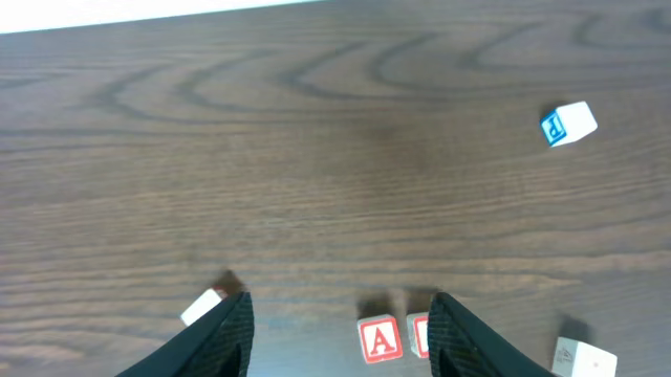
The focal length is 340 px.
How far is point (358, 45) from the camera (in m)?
0.380
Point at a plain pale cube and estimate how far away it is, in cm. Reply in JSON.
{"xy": [203, 300], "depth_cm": 27.7}
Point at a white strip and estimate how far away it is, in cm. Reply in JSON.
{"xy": [96, 15], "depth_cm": 38.8}
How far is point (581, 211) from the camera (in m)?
0.330
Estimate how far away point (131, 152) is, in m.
0.344
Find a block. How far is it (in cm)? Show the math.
Location: (569, 124)
Edge pixels: (559, 107), (576, 140)
Apparent span = √((576 − 559)² + (140 − 107)²) = 37 px
Physical span ≈ 3.8 cm
Distance = focal length × physical span ÷ apparent span = 340 × 3.8 ÷ 37 = 34.9 cm
